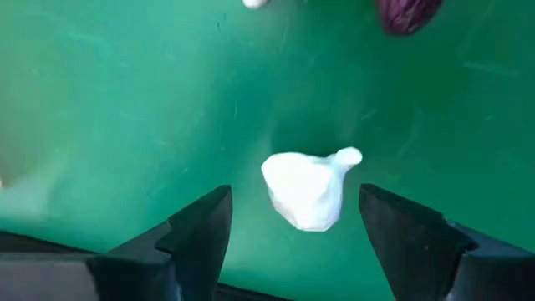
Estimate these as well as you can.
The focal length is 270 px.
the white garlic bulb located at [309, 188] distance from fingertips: 11 mm.
